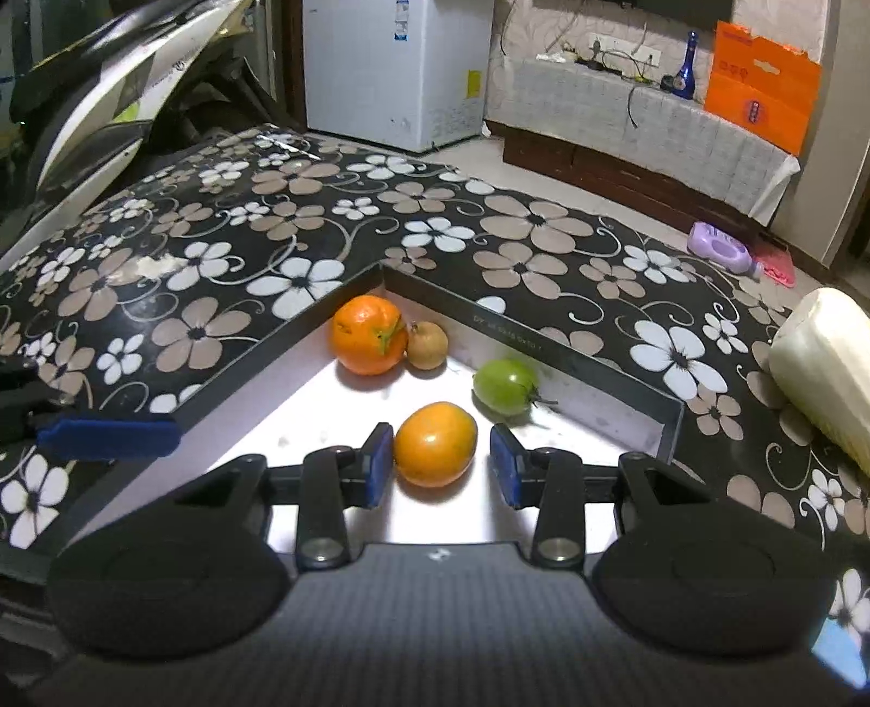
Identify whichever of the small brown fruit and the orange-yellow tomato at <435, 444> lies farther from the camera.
The small brown fruit
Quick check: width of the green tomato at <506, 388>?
Approx. 30 millimeters
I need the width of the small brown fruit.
Approx. 22 millimeters
